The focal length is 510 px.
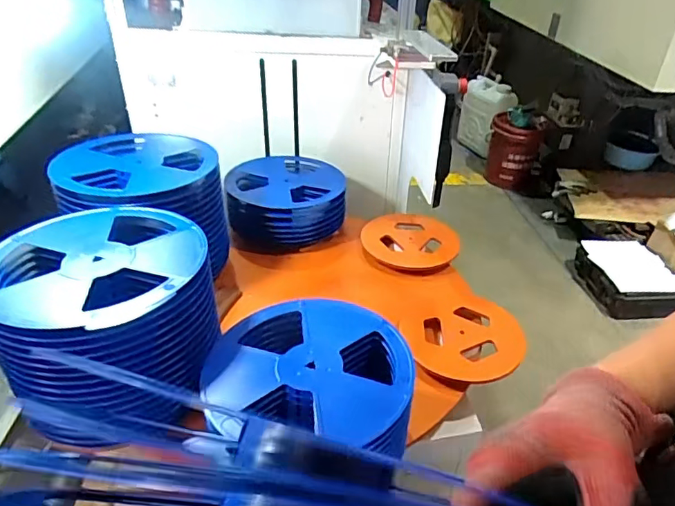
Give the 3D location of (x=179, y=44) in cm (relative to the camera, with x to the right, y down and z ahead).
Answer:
(-41.8, -56.6, 145.5)

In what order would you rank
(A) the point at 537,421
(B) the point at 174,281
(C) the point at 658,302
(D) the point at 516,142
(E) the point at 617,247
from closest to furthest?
(A) the point at 537,421 → (B) the point at 174,281 → (C) the point at 658,302 → (E) the point at 617,247 → (D) the point at 516,142

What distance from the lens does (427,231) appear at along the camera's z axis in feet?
4.764

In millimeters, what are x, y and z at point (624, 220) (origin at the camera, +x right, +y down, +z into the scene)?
(1436, -158, 2368)

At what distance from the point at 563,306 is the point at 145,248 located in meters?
1.790

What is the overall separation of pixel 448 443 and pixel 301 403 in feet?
1.343

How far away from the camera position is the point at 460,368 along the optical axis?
1023 mm

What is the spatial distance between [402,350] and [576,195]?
194.5 centimetres

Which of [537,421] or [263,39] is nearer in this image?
[537,421]

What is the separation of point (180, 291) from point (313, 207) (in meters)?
0.599

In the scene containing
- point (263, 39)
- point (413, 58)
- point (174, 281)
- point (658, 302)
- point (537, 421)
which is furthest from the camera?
point (658, 302)

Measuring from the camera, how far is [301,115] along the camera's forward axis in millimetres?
1700

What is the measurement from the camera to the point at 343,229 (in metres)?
1.489

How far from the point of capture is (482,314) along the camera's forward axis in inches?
45.64

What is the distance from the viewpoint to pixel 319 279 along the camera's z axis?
53.32 inches

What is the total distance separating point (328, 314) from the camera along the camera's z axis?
0.938 meters

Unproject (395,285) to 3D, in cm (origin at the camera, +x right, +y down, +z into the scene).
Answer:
(15.6, 8.4, 130.9)

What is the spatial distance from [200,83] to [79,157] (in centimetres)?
47.5

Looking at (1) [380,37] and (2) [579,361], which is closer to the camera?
(1) [380,37]

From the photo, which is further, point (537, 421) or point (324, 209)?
point (324, 209)

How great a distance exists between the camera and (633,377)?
11.84 inches

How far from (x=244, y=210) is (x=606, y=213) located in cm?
183.6

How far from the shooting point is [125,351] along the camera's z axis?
800 millimetres
